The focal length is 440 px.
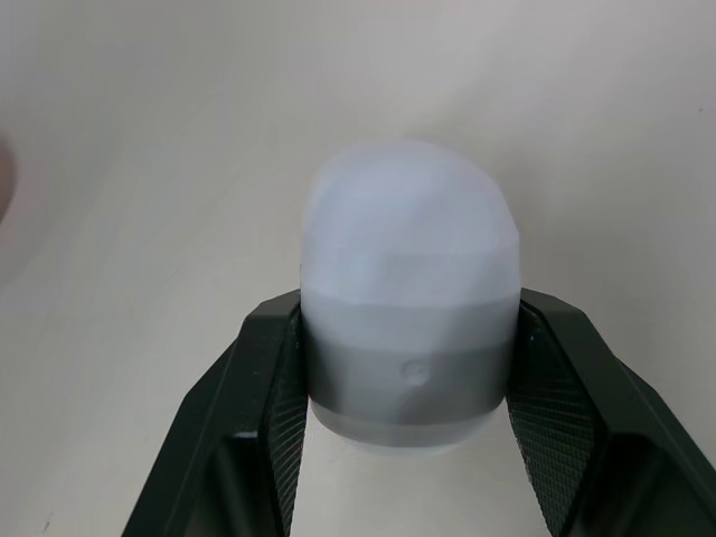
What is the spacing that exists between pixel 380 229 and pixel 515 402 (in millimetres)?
40

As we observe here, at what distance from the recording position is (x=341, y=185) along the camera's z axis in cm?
7.9

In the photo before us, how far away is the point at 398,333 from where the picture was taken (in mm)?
72

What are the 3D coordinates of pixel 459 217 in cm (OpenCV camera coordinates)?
(1.7, -0.9, 7.5)

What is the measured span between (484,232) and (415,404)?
0.105ft

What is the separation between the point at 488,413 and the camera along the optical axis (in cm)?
7.9

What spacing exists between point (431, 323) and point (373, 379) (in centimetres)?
1.4

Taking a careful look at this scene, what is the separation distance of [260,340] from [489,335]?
0.125 feet

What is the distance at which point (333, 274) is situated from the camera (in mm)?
75

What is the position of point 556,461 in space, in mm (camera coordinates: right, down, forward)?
(31, 30, 67)

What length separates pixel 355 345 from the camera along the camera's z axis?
0.074 m

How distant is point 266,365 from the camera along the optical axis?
0.066 meters

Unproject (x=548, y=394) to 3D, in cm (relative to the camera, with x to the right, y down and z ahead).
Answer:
(3.0, 1.9, 6.8)

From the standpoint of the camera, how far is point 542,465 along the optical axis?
0.071m

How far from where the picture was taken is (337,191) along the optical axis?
0.079 metres

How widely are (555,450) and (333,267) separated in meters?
0.046

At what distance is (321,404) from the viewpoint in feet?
0.261

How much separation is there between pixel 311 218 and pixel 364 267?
0.015 metres
